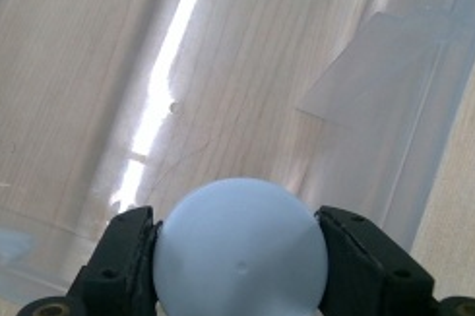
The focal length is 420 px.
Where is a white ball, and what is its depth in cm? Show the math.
Position in the image: (241, 260)
Endpoints: (154, 265), (326, 265)
Apparent size = 326 - 154 = 172 px
Physical size ≈ 3.7 cm
Distance from the camera = focal length · physical size / apparent size = 420 · 3.7 / 172 = 9.0 cm
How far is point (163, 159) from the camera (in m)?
0.199
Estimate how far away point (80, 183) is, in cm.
19.9
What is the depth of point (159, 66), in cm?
20.0
